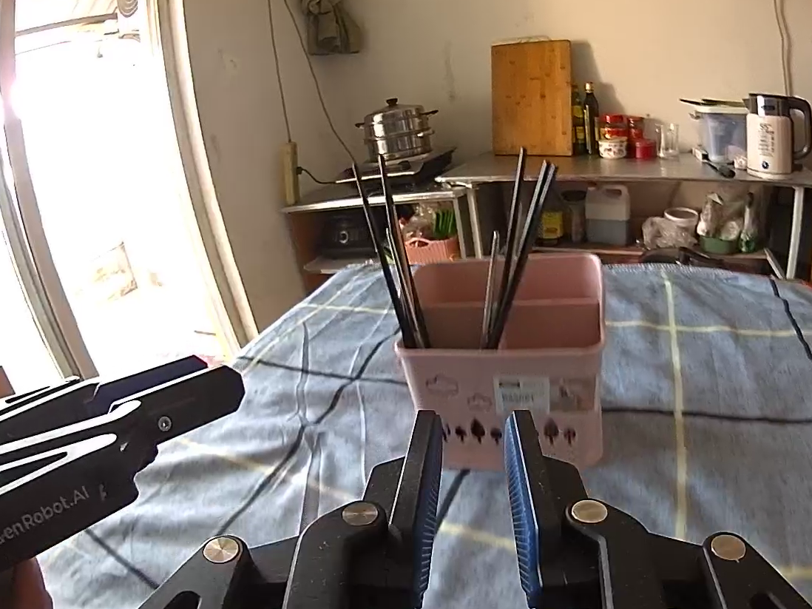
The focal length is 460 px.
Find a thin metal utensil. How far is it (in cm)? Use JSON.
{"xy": [486, 317], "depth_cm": 32.1}
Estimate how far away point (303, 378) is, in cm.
49.8
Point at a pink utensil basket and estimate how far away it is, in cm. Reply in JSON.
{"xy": [544, 370], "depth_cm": 30.0}
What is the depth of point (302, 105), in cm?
158.5
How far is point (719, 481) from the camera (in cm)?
28.7
